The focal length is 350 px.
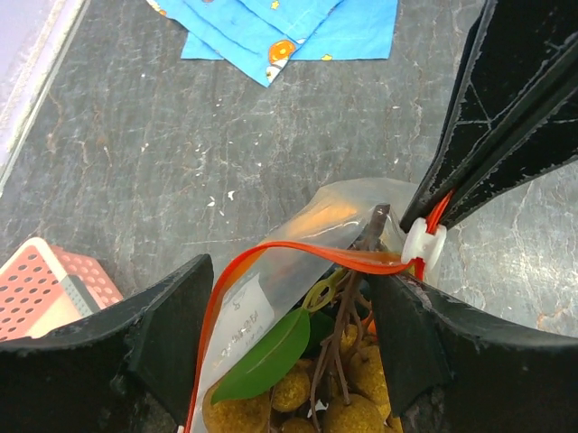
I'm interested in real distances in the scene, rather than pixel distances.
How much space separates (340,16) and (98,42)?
0.36 metres

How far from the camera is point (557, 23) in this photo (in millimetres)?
63

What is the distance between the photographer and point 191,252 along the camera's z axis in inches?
15.25

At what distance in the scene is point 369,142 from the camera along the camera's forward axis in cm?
36.2

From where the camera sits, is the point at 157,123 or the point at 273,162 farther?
the point at 157,123

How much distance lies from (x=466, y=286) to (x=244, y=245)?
0.22 meters

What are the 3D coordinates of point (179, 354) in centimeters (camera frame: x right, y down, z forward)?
(-3.4, 4.1, 10.3)

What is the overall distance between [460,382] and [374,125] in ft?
1.07

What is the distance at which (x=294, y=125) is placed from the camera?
0.39 m

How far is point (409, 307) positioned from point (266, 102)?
0.36 m

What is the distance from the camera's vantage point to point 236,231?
378 mm

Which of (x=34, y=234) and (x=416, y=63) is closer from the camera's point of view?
(x=416, y=63)

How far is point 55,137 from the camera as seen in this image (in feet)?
1.60

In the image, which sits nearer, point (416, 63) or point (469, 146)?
point (469, 146)

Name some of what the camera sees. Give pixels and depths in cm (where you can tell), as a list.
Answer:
- green leaf (262,356): 13.1 cm
- red zipper (298,248)

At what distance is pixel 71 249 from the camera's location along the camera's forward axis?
1.422ft

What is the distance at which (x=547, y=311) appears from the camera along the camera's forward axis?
286mm

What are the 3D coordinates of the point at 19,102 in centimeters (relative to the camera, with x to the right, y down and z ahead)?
(-40.7, -16.8, 51.5)
